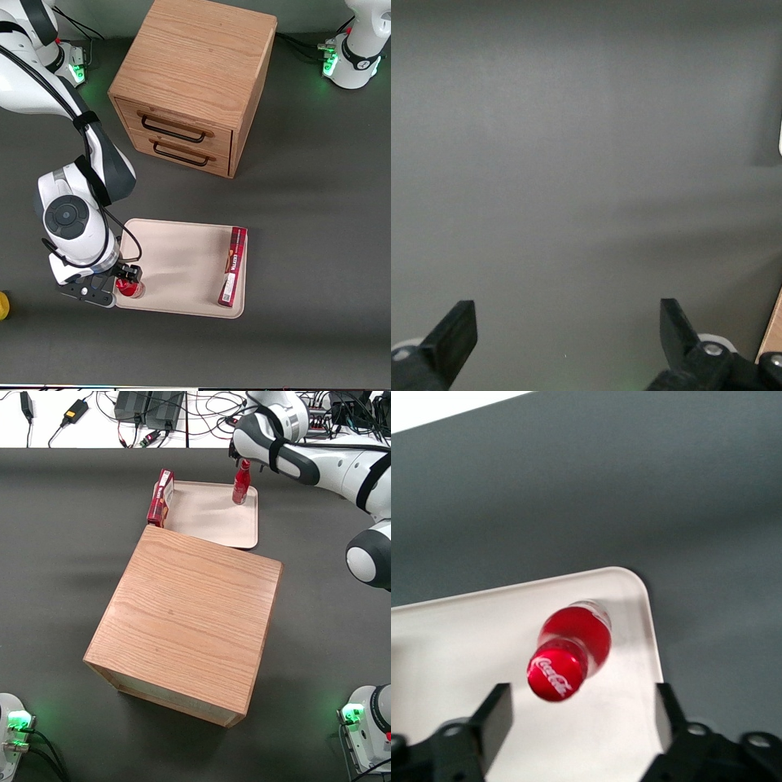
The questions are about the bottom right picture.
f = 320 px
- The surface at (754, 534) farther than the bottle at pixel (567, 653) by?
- 6.4 in.
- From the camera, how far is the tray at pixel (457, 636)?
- 13.3 in.
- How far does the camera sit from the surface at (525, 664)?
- 13.1 in.
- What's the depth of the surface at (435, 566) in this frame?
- 13.4 in.
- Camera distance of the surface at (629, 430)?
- 13.0 in.
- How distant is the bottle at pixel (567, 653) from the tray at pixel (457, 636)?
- 8.7 in.
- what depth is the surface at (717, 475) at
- 12.8 in.
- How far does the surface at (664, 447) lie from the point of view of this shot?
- 12.9 in.
